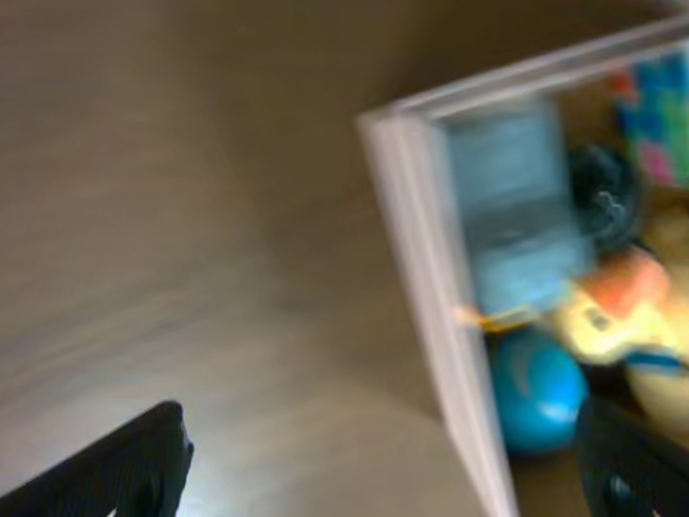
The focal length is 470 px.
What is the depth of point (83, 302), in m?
0.23
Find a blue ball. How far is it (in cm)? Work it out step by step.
Position in the image: (538, 382)
Edges: (529, 329), (551, 451)
Size in pixels = √((551 − 529)² + (451 − 329)²) = 124 px
Physical size ≈ 6.1 cm
Depth = focal length × physical size / size in pixels = 470 × 6.1 / 124 = 23.1 cm
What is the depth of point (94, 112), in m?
0.21
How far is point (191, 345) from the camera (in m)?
0.24
